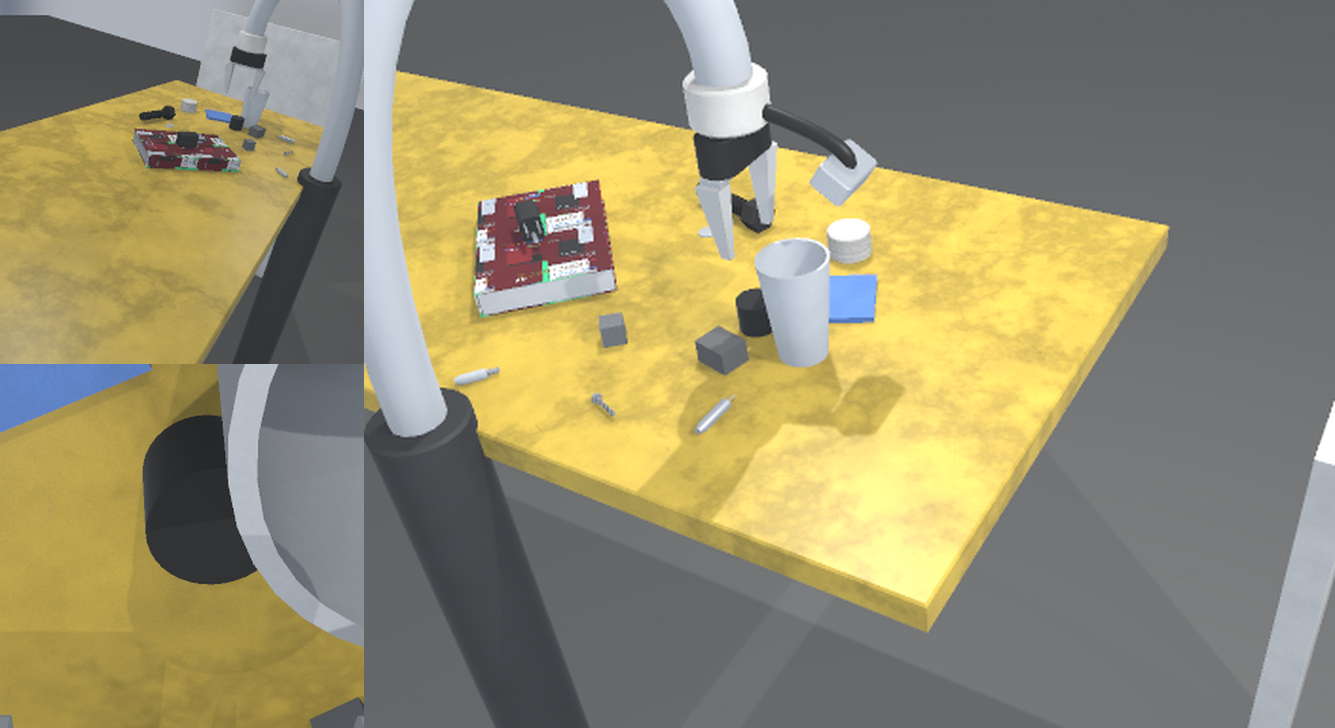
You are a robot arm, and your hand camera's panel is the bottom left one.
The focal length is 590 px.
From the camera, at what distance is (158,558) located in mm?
155

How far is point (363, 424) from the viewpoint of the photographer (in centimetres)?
11.9

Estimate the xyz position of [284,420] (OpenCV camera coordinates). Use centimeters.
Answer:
(1.9, -2.4, 11.3)

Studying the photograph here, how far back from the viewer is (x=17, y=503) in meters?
0.18

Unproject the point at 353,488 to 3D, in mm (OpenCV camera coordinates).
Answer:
(29, -10, 103)

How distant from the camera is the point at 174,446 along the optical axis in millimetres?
155

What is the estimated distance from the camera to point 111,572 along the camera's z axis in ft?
0.64

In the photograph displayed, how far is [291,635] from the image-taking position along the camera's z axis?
0.22 meters

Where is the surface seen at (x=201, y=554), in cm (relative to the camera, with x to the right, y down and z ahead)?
(0.5, 0.2, 15.5)

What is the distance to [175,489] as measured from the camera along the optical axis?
14.3 cm

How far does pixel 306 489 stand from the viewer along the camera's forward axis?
96 mm

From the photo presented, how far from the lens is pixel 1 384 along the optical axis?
14.9 centimetres
